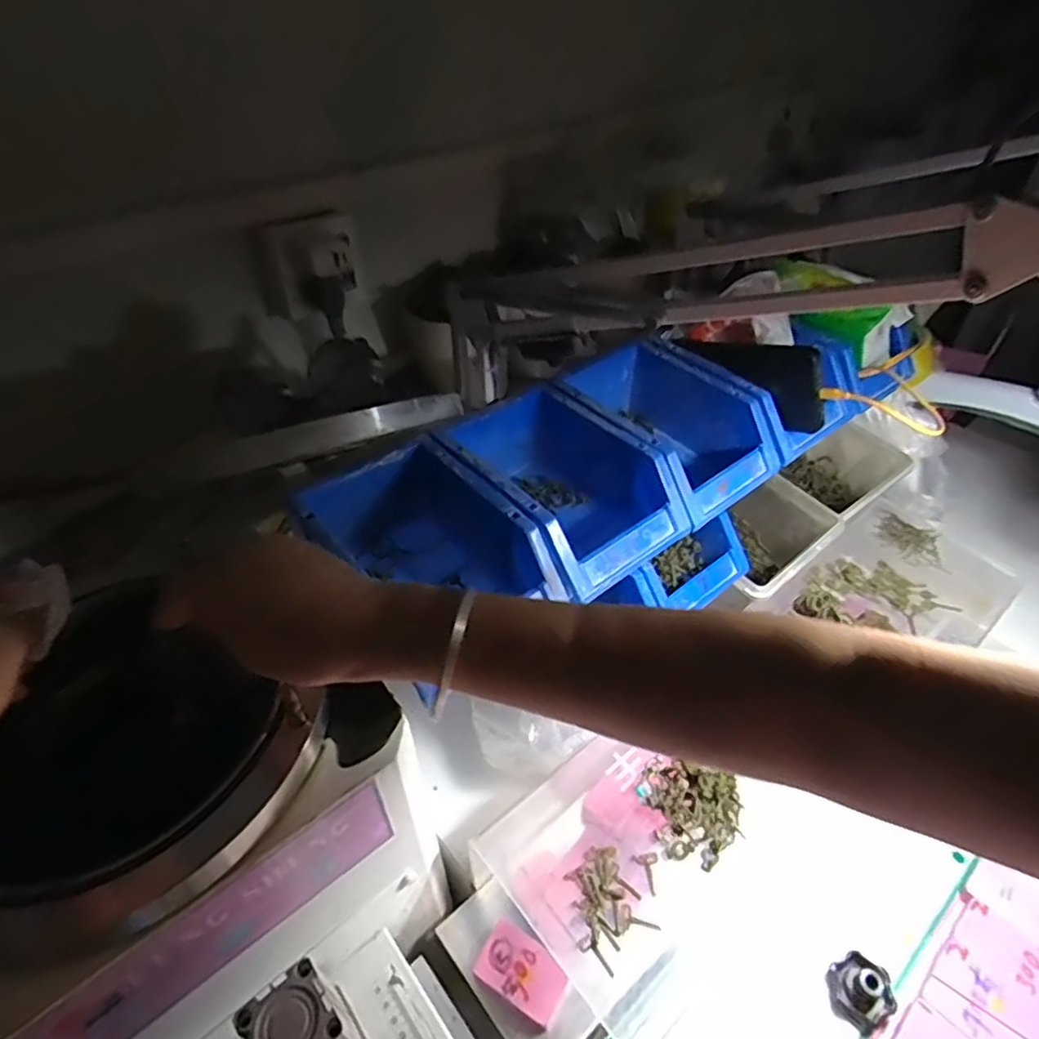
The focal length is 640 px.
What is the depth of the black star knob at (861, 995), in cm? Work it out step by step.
Edges: (829, 965), (888, 1020)
Actual size ≈ 6.0 cm
Size in pixels = sqrt((888 - 829)^2 + (1020 - 965)^2) = 81 px
Distance from the camera = focal length * actual size / size in pixels = 640 * 6.0 / 81 = 47.4 cm
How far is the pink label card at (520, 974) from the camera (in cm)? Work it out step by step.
Edges: (485, 942), (561, 1003)
Actual size ≈ 7.6 cm
Size in pixels = sqrt((561 - 485)^2 + (1003 - 942)^2) = 97 px
Distance from the camera = focal length * actual size / size in pixels = 640 * 7.6 / 97 = 50.1 cm
